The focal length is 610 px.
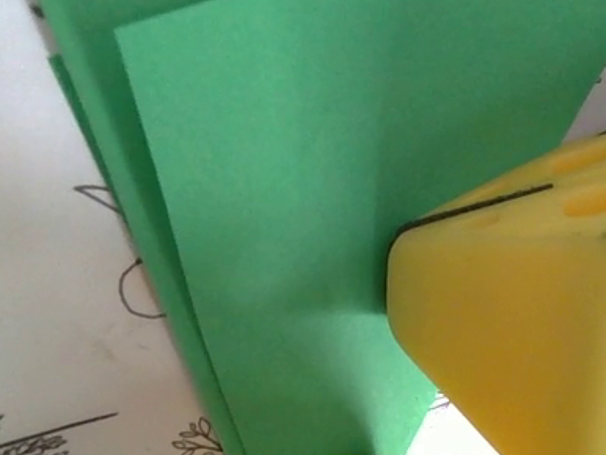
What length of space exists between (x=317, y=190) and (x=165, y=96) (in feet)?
0.069

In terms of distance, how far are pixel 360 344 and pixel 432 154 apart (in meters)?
0.028

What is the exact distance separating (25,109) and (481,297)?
0.050 metres

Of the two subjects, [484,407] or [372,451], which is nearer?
[484,407]

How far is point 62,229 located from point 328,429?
44mm

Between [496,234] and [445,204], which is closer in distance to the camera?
[496,234]

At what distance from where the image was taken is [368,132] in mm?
77

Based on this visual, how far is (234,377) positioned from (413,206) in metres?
0.032

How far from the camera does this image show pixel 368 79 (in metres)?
0.075

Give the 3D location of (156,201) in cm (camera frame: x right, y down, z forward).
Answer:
(-1.6, -0.3, 6.8)

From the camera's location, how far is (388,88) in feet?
0.250

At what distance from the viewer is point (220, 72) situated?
67 millimetres

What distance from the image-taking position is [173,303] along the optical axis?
0.072m

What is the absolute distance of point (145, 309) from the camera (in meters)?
0.071

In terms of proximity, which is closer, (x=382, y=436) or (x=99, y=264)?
(x=99, y=264)

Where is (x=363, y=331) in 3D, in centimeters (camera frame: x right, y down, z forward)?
(0.8, 1.4, 8.3)

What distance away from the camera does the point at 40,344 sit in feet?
0.218

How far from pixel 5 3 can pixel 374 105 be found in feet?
0.131

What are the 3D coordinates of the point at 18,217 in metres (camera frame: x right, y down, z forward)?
(-0.028, -0.001, 0.063)

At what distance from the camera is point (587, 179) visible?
0.070m

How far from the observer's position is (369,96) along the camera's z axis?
0.248 feet
